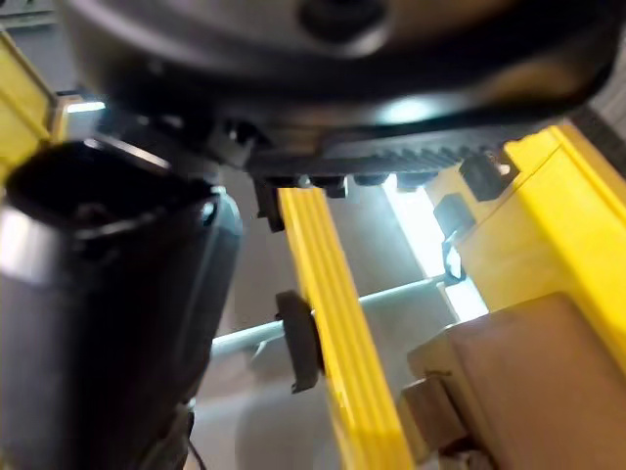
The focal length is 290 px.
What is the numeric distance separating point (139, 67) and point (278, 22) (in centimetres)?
2.3

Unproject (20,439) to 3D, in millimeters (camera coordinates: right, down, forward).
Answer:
(-47, 31, 44)

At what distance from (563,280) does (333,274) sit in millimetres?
545

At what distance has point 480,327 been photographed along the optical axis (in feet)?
1.82

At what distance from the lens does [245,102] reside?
0.05 metres

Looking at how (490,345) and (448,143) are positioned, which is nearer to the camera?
(448,143)

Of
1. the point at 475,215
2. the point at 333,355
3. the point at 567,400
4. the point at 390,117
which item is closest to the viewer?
the point at 390,117

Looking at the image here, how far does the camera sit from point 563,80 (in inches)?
1.84

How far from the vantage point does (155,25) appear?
1.66 inches

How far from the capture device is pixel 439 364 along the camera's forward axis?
1.753 ft

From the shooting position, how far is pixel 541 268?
0.65 meters

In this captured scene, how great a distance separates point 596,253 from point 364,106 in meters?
0.69

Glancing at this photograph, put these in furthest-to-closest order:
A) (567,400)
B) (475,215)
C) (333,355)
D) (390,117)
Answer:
(475,215) → (567,400) → (333,355) → (390,117)

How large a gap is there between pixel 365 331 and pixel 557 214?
51.5 centimetres

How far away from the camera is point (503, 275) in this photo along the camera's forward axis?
2.474 ft

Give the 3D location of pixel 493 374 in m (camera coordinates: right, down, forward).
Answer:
(0.306, 0.235, 0.521)

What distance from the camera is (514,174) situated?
0.66m

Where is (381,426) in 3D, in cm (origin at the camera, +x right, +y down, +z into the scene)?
(6.3, 18.7, 29.9)

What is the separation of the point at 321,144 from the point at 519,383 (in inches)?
24.98

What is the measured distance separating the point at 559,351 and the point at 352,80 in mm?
711

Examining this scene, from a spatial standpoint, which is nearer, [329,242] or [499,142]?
[499,142]

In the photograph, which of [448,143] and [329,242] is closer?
[448,143]

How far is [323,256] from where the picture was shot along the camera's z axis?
36.2 cm
